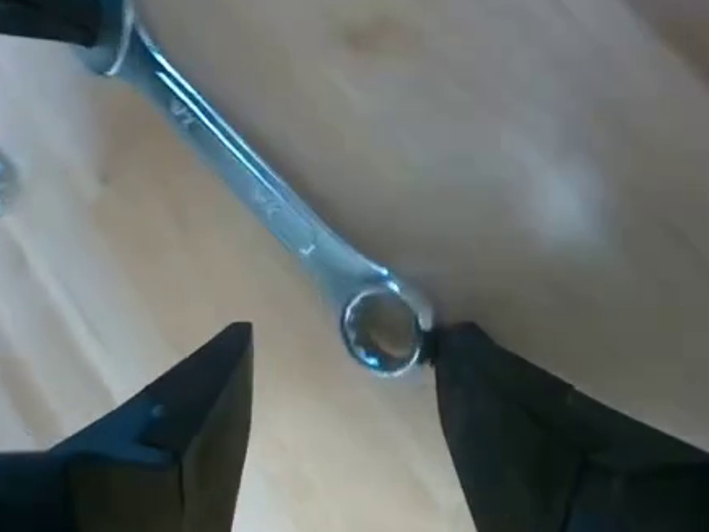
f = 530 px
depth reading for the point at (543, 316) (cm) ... 9.7
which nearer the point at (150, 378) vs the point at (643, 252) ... point at (643, 252)
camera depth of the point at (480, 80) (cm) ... 9.2
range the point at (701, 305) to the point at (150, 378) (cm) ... 14.2
